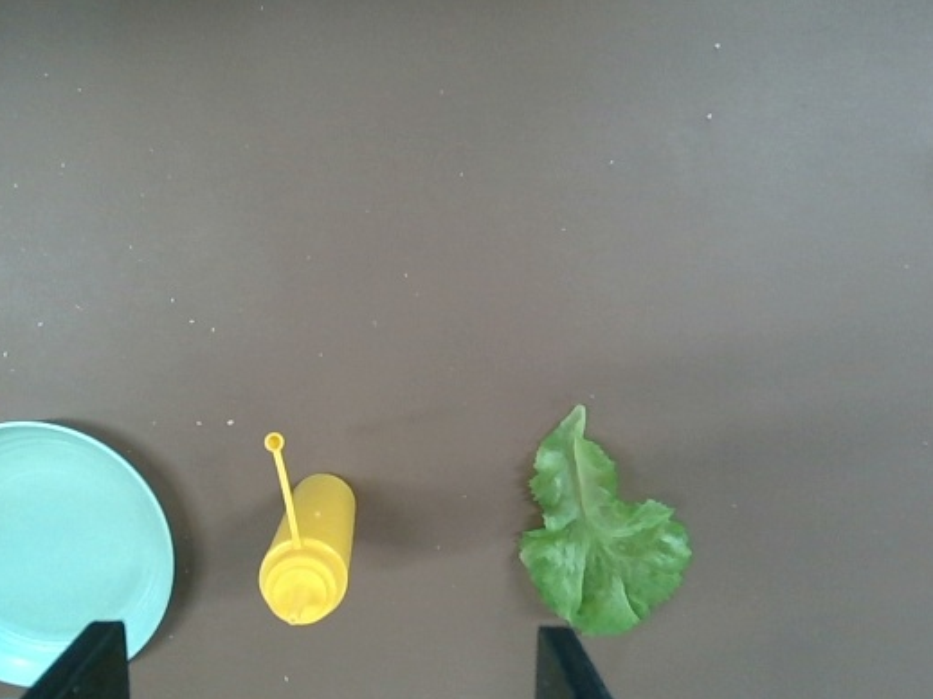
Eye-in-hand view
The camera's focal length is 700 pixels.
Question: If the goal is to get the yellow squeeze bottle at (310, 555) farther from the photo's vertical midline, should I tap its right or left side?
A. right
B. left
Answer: A. right

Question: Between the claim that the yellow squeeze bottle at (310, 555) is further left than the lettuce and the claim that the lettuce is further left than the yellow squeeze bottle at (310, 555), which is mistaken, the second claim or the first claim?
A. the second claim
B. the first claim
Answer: A. the second claim

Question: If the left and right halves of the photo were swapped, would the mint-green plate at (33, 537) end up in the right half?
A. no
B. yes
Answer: B. yes

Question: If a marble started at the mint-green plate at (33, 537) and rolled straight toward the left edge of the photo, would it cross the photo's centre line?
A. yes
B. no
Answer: B. no

